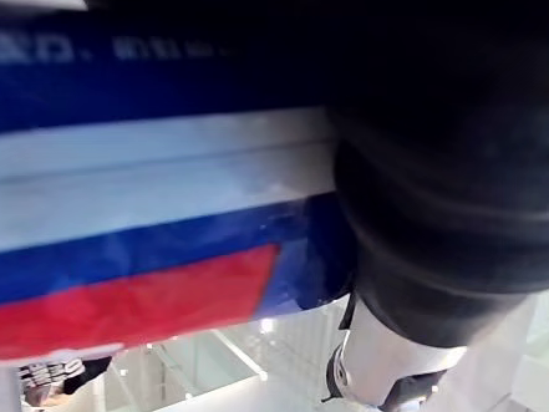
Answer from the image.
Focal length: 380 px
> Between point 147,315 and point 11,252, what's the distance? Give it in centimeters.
2.5
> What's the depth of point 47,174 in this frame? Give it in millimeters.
57
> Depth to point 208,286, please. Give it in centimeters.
7.5
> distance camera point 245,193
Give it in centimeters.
7.4
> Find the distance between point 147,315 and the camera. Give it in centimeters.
7.5
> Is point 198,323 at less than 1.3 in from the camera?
no
